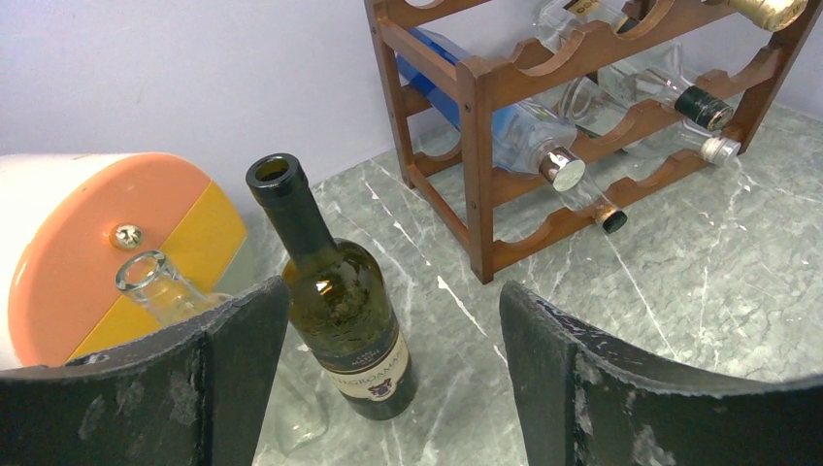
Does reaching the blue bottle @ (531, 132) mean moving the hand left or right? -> Confirmed: right.
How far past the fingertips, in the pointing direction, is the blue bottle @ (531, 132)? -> About 0.222 m.
